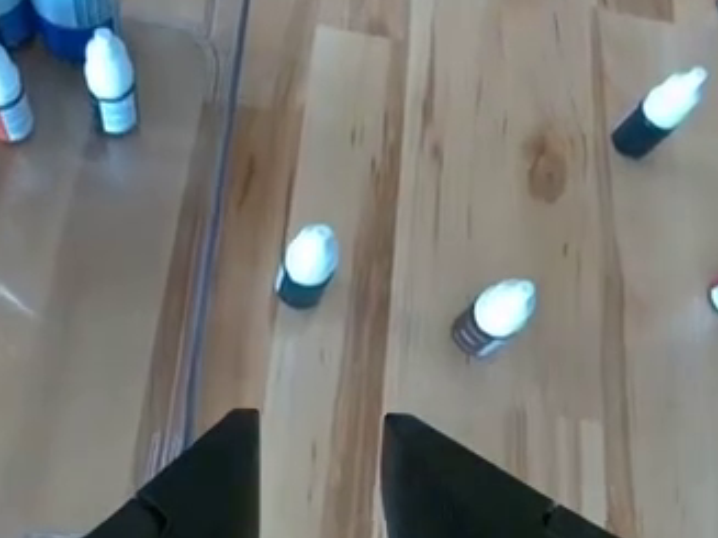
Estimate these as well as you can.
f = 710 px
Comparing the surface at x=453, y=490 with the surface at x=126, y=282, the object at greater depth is the surface at x=126, y=282.
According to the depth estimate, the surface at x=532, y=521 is 2.8 inches from the camera.
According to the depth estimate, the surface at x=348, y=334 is 11.0 inches from the camera.
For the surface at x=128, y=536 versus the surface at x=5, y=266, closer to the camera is the surface at x=128, y=536.
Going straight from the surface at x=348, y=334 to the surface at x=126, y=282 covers 3.5 inches.
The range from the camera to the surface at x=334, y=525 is 9.7 inches.
